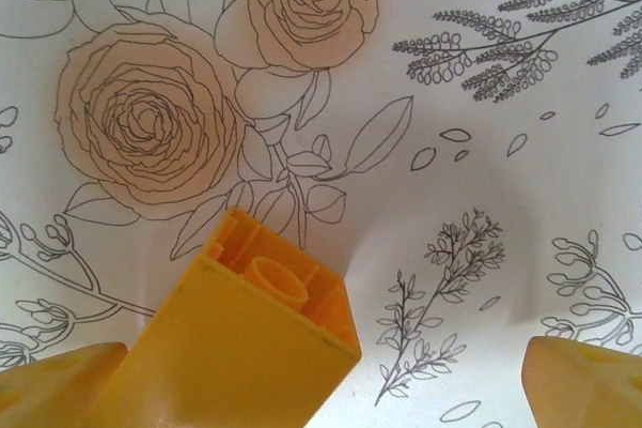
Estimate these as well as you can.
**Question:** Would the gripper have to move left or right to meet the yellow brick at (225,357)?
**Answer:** left

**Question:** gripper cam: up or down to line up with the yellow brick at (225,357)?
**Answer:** up

